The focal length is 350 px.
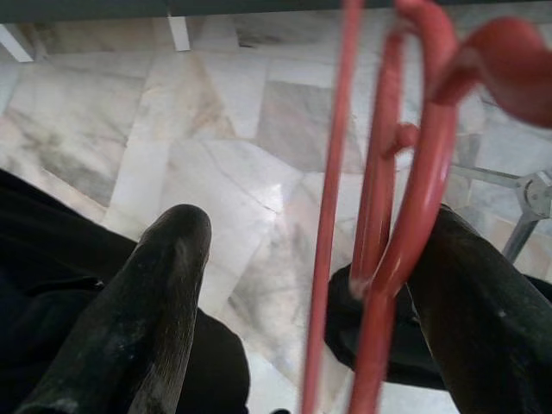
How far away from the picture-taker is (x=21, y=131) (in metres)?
0.841

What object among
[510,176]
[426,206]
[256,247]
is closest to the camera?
[426,206]

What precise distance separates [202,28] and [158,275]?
1052mm

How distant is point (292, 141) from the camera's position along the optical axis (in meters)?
0.902

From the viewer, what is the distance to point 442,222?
76 mm

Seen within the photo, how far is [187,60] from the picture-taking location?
929mm

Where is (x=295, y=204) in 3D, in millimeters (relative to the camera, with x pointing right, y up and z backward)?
(43, 8, -858)

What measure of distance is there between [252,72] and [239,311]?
2.065 feet

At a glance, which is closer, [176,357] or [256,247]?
[176,357]

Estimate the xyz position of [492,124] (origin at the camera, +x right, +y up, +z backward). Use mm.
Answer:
(611, 238, -977)

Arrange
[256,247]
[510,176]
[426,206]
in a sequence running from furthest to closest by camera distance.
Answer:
[256,247]
[510,176]
[426,206]

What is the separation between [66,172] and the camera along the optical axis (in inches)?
32.53

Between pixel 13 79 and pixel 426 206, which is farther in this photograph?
pixel 13 79

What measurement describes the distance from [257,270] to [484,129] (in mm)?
750

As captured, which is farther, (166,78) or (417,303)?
(166,78)

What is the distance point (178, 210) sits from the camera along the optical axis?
9.3cm

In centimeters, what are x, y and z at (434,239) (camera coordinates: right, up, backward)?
(3.4, -0.7, -7.5)

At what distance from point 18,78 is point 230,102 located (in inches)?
21.55

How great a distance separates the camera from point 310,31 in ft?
3.263

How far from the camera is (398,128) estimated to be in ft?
0.249

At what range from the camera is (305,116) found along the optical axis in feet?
3.030

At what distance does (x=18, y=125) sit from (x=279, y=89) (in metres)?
0.667

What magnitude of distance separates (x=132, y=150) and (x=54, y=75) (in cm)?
30.0
